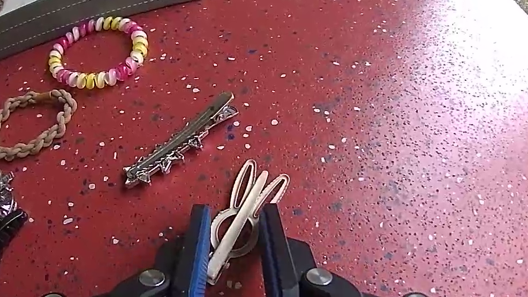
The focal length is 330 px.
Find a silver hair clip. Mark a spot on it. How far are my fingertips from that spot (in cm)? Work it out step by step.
Where the fingertips would meet: pixel (234, 223), depth ≈ 12.9 cm
Silver hair clip: pixel (167, 152), depth ≈ 14.8 cm
Forward = object depth − fingertip depth = 14.8 − 12.9 = 1.9 cm
Right of the fingertips ≈ -3.0 cm
Down from the fingertips ≈ -2.8 cm
Total distance = √(forward² + right² + down²) = √(1.9² + (-3.0)² + (-2.8)²) = 4.5 cm
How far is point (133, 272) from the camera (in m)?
0.124
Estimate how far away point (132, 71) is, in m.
0.181
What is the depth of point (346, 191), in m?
0.139
